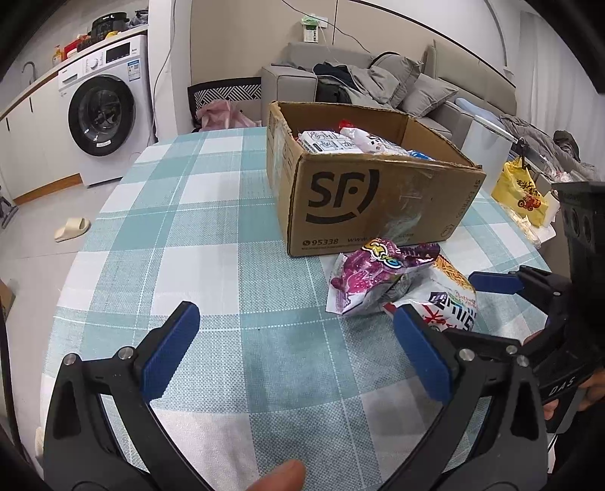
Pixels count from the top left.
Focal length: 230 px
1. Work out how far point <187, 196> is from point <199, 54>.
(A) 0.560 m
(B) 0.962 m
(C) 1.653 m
C
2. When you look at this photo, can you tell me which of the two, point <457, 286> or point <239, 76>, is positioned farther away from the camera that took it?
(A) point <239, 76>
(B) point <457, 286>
A
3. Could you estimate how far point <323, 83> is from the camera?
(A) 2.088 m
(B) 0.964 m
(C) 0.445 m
B
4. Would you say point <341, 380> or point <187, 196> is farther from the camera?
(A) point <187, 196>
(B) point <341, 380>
A
